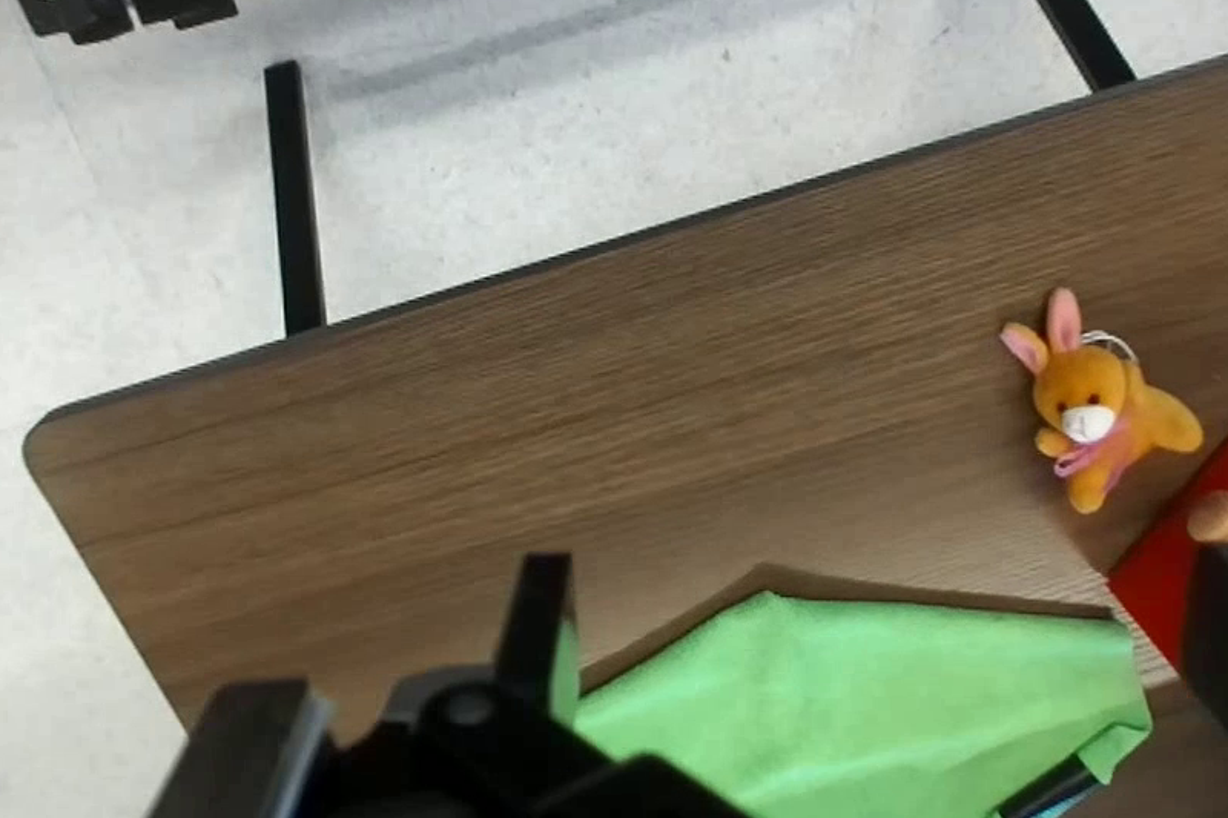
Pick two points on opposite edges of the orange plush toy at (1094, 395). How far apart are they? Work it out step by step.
Physical span ≈ 6.8 cm
Edge pixels: (1047, 317), (1134, 461)
Span in the image = √((1134 − 1047)² + (461 − 317)²) = 168 px
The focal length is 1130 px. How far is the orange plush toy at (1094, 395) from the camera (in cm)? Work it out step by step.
Depth = focal length × physical span / span in the image = 1130 × 6.8 / 168 = 45.7 cm
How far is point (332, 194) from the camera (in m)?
1.114
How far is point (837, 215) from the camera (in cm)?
43.8
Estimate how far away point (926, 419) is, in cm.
48.0
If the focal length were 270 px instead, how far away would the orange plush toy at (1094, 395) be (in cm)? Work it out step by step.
Depth = focal length × physical span / span in the image = 270 × 6.8 / 168 = 10.9 cm
